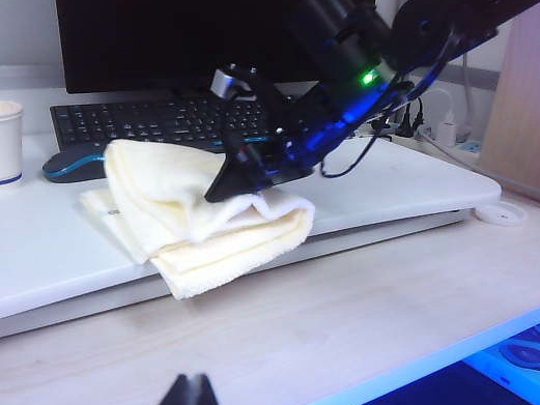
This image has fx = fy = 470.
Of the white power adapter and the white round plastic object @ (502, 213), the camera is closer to the white round plastic object.
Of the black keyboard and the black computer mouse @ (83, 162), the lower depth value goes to the black computer mouse.
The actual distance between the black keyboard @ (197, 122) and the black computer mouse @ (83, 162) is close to 21 cm.
